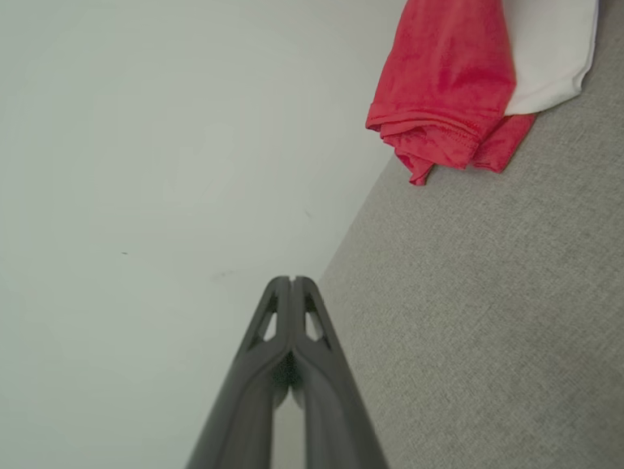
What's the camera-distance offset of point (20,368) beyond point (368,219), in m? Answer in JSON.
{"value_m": 0.081}
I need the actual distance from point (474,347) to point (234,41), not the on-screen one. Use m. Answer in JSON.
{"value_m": 0.318}
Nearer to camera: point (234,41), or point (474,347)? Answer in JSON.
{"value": "point (474,347)"}
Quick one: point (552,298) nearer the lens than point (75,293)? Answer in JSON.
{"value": true}
